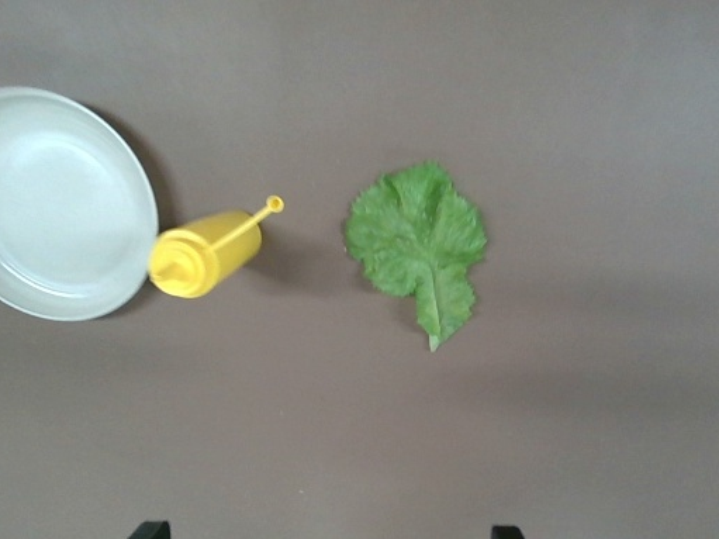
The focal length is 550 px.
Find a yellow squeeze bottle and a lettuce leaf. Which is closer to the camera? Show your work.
Yellow squeeze bottle: at (194, 254), depth ≈ 35.8 cm
Lettuce leaf: at (414, 232), depth ≈ 48.3 cm
Depths: 35.8 < 48.3
Answer: yellow squeeze bottle
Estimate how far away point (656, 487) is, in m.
0.58
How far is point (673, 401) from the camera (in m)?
0.54
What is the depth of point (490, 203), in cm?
48.6
